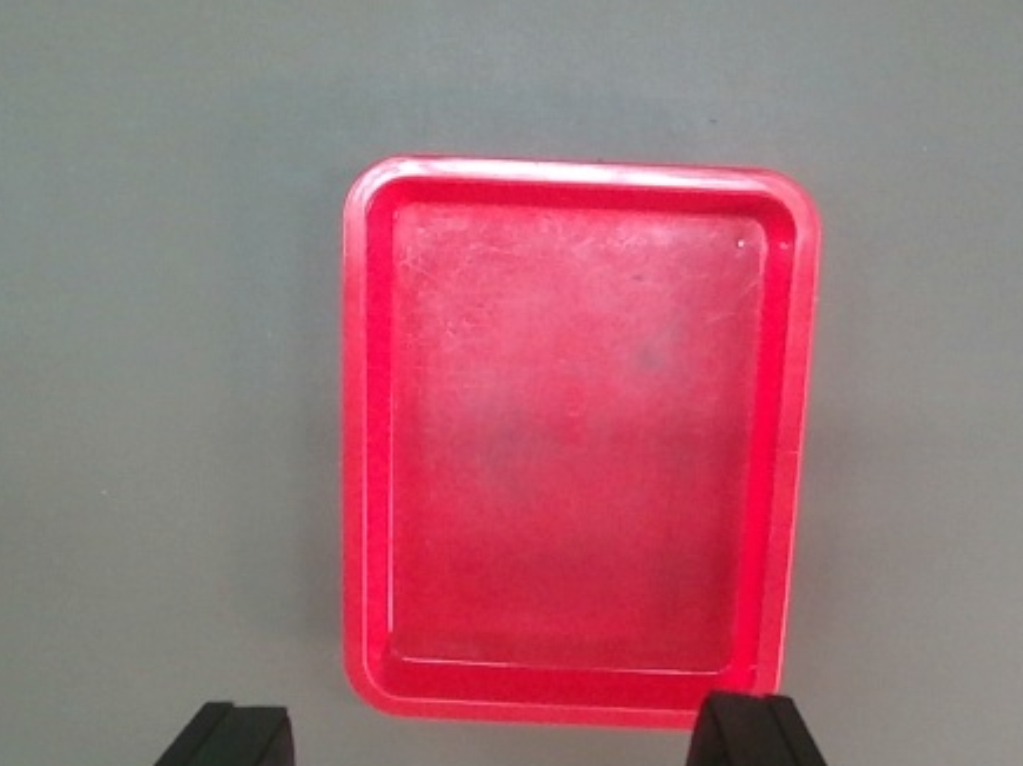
Q: the red tray, width
Tell me briefly.
A: Approximately 26.4 cm.
Q: From the camera, how far is the red tray? Tell me briefly.
A: Roughly 54.3 cm from the viewpoint.
